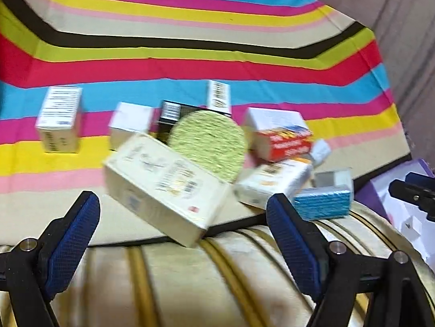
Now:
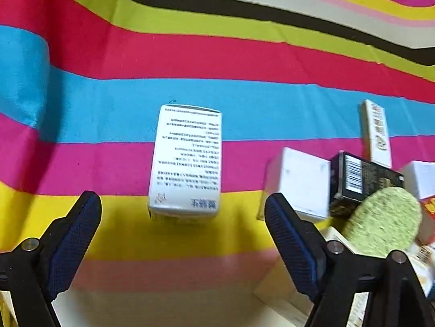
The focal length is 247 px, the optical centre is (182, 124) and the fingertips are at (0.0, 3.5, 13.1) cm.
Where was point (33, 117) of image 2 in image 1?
out of view
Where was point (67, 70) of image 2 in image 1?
[6, 82]
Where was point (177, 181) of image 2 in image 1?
[52, 114]
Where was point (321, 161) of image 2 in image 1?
[146, 107]
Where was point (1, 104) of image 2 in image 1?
out of view
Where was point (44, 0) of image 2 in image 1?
out of view
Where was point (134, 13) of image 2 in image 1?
[48, 51]
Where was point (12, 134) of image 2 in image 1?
out of view
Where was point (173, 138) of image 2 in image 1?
[53, 99]
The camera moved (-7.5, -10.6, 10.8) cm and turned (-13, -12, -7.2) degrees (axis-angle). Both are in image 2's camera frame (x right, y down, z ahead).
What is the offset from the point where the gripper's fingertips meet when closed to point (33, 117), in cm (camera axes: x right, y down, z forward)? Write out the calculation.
Match in image 1: out of view, so can't triangulate
Depth by eye ≈ 14.0 cm
Right of the camera ≈ -9.7 cm
Down from the camera ≈ -0.4 cm
Offset = (right, down, depth) − fingertips = (-9.7, -0.4, 14.0) − (0.0, 3.5, 13.1) = (-9.7, -3.9, 0.9) cm
Would the fingertips close on that exact spot? no
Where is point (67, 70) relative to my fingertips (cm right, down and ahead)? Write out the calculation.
Match in image 1: (6, 82)
Lens distortion: too large to triangulate
Depth by eye ≈ 19.5 cm
Right of the camera ≈ -10.0 cm
Down from the camera ≈ -4.7 cm
Offset = (right, down, depth) − fingertips = (-10.0, -4.7, 19.5) − (0.0, 3.5, 13.1) = (-10.0, -8.2, 6.4) cm
Would the fingertips close on that exact spot? no
